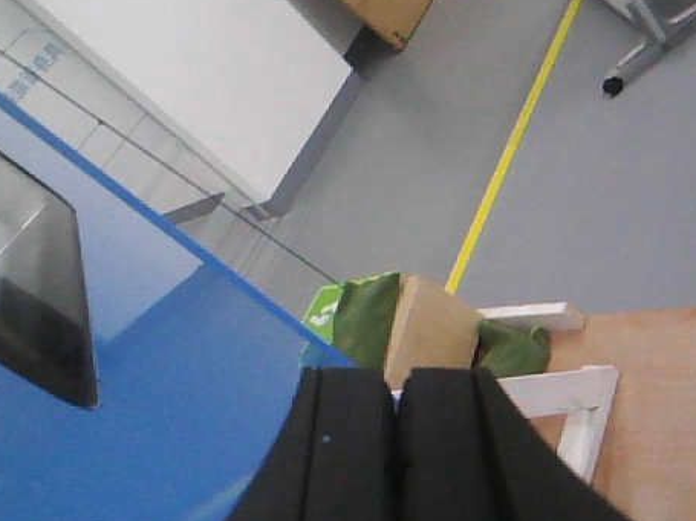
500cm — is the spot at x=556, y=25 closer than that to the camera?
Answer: yes
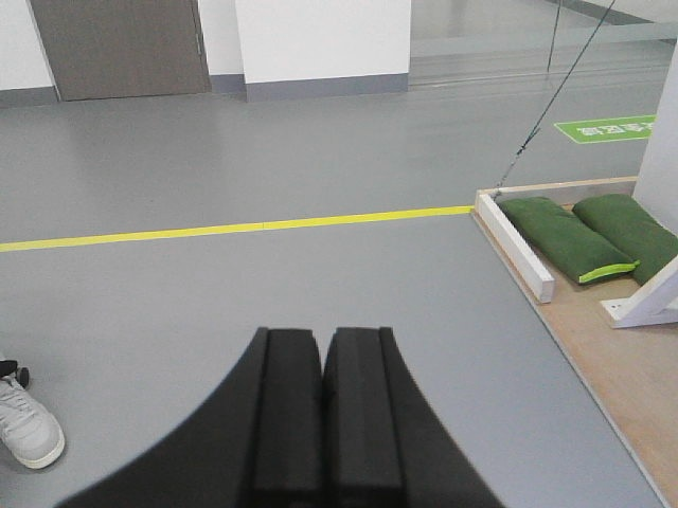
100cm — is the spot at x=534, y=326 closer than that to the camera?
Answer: no
